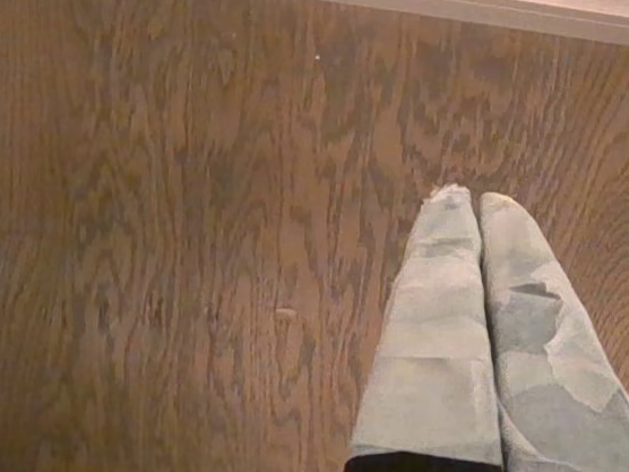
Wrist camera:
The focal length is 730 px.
**Question:** does the wooden floor seen at (16, 294) exceed 110 centimetres in distance from the camera
Options: No | Yes
**Answer:** No

**Question:** What distance separates pixel (190, 339) from the camera?
Options: 118 centimetres | 58 centimetres
**Answer:** 58 centimetres

**Question:** If I'm looking through this camera, how far away is pixel (266, 86)?
Options: 124 centimetres | 59 centimetres
**Answer:** 59 centimetres

